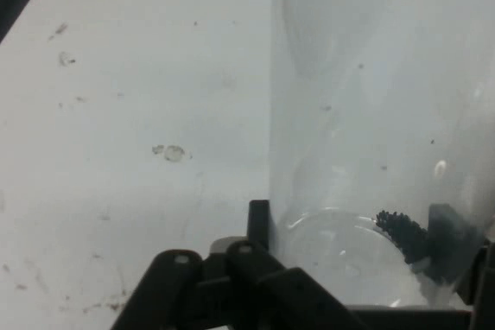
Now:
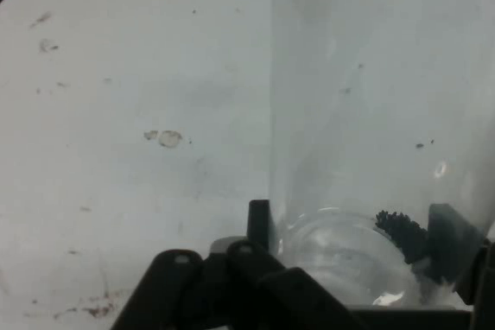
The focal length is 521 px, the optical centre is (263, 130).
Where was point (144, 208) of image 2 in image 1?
[153, 218]
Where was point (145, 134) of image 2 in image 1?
[153, 148]
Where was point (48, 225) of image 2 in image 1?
[75, 232]
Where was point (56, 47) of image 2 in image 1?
[74, 60]
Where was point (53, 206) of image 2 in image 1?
[77, 215]
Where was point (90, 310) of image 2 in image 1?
[111, 306]
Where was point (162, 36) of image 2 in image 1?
[167, 49]
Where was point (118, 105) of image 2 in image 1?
[129, 120]
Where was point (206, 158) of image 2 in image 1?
[205, 171]
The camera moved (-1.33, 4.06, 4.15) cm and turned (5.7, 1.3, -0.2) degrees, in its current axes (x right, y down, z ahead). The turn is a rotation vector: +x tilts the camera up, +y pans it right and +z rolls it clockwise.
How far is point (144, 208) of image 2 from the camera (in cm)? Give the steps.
In image 1: (153, 218)
Lens distortion: small
With the camera's turn undone = (153, 218) rotated by (-5.7, -1.3, 0.2) degrees = (138, 273)
Shift in y = 273 - 208 = 65 px
Pixels from centre = 273 - 130 = 143 px
Depth = (focal length * move down - pixels from centre * move ahead) / shift = (521 * 4.06 - 143 * 4.15) / 65 = (2115.26 - 593.45) / 65 = 1521.81 / 65 = 23.4 cm
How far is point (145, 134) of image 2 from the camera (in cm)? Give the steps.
In image 1: (153, 148)
Lens distortion: small
With the camera's turn undone = (153, 148) rotated by (-5.7, -1.3, 0.2) degrees = (139, 200)
Shift in y = 200 - 134 = 66 px
Pixels from centre = 200 - 130 = 70 px
Depth = (focal length * move down - pixels from centre * move ahead) / shift = (521 * 4.06 - 70 * 4.15) / 66 = (2115.26 - 290.5) / 66 = 1824.76 / 66 = 27.6 cm
